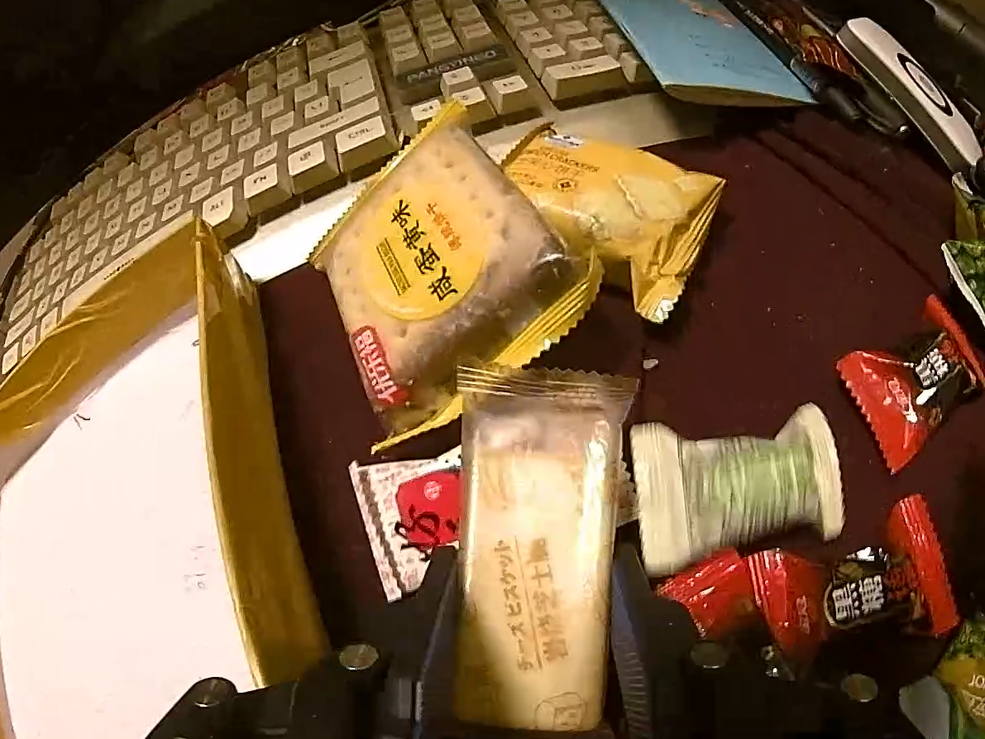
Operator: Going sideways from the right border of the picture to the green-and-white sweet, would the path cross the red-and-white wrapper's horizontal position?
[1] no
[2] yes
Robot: 1
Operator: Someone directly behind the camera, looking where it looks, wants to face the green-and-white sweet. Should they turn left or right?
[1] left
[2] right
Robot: 2
